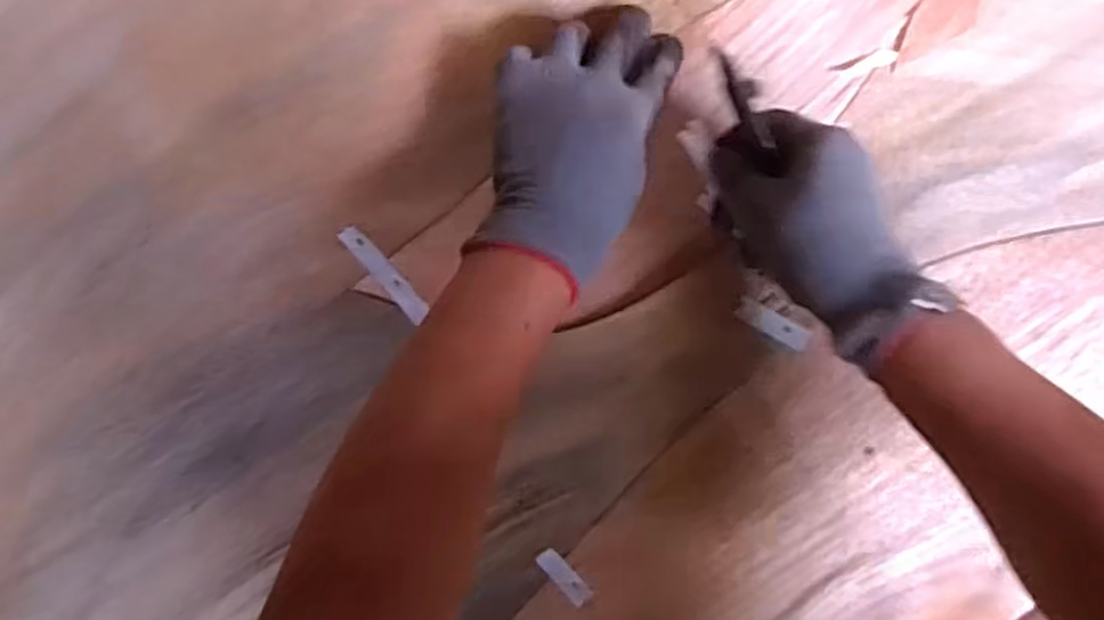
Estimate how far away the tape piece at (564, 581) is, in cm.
49.1
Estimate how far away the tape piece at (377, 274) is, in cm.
50.0
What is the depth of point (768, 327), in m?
0.467
